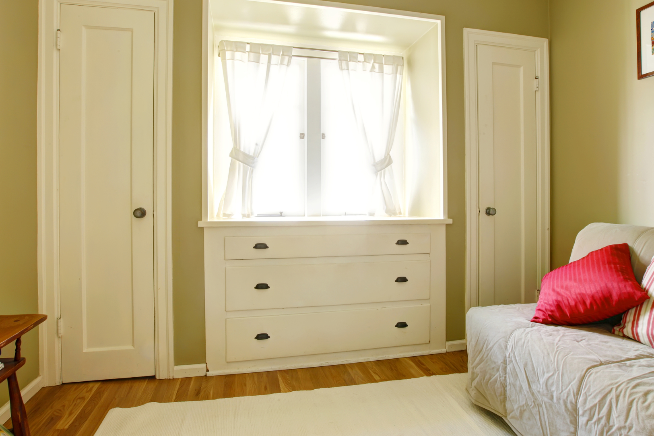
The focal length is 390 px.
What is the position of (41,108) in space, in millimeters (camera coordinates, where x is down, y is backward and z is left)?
(-576, -2015, 1496)

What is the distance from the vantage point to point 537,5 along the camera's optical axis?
105 inches

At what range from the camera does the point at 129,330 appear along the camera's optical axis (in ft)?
7.22

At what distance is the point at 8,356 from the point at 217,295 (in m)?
1.00

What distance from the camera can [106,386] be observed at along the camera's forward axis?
2.14 m

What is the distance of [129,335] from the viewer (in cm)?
220

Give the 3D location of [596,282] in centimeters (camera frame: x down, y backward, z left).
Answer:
(27, -164, -113)

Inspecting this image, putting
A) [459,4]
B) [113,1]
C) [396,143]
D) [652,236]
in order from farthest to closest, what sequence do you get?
[396,143]
[459,4]
[113,1]
[652,236]

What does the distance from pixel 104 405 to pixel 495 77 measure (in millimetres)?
2991

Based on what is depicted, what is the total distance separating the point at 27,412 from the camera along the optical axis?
1902mm

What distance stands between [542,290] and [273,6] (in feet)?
7.12

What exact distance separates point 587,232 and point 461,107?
1072mm

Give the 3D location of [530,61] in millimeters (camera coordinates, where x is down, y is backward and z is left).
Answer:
(-1106, -2665, -1434)

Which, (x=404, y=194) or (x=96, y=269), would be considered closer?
(x=96, y=269)

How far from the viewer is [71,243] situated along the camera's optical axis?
83.0 inches

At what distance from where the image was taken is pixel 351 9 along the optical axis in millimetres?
2374

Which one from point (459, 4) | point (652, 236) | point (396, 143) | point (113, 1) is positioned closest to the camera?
point (652, 236)

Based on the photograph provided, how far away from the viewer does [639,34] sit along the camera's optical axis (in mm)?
2088

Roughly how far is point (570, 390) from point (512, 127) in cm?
184

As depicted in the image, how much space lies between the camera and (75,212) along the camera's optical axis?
2.10m

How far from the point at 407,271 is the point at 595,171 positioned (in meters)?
1.33

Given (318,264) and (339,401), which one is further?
(318,264)

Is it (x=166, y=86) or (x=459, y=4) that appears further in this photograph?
(x=459, y=4)
